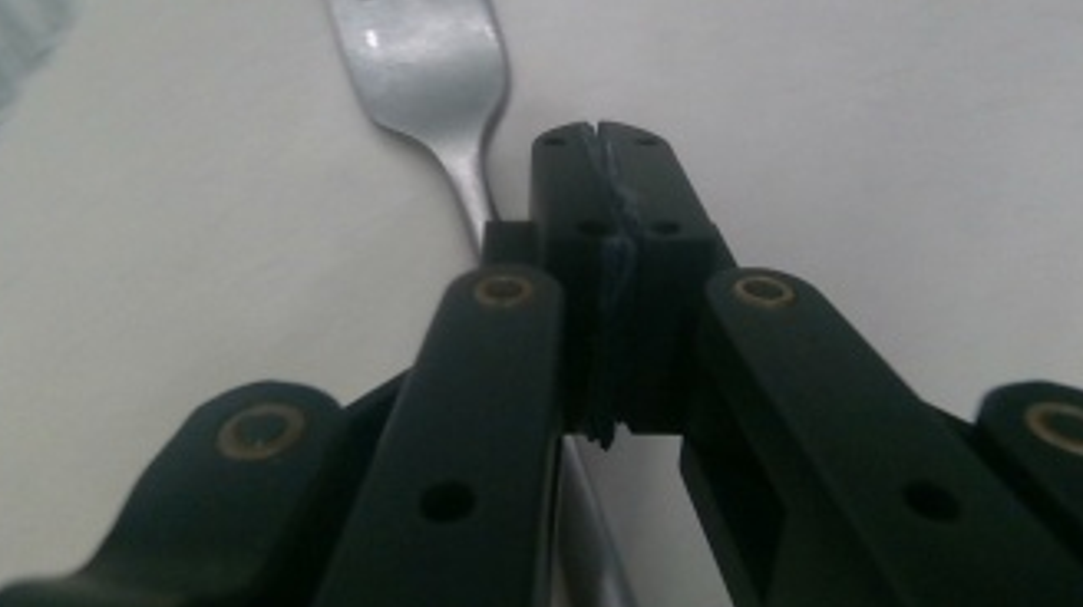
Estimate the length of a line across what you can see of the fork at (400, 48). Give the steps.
True span ≈ 2.3 cm
Edge pixels: (348, 65), (493, 20)
Apparent span = sqrt((493 - 348)^2 + (65 - 20)^2) = 152 px
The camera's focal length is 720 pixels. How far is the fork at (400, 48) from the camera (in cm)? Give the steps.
Depth = focal length * true span / apparent span = 720 * 2.3 / 152 = 10.9 cm
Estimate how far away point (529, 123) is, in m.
0.110
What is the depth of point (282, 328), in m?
0.103
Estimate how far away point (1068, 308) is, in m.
0.120
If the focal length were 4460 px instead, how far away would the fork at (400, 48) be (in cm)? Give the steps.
Depth = focal length * true span / apparent span = 4460 * 2.3 / 152 = 67.5 cm
